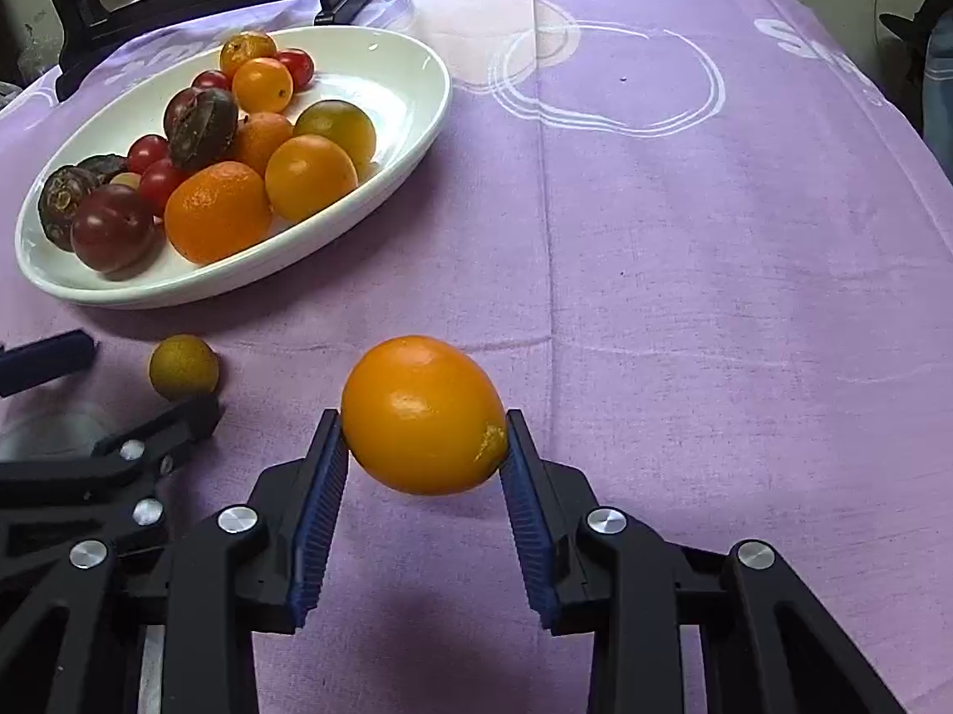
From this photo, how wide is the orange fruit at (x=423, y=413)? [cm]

3.6 cm

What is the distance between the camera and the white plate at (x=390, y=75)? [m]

0.287 m

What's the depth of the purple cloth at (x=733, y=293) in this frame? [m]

0.171 m

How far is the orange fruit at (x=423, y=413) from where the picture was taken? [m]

0.103 m

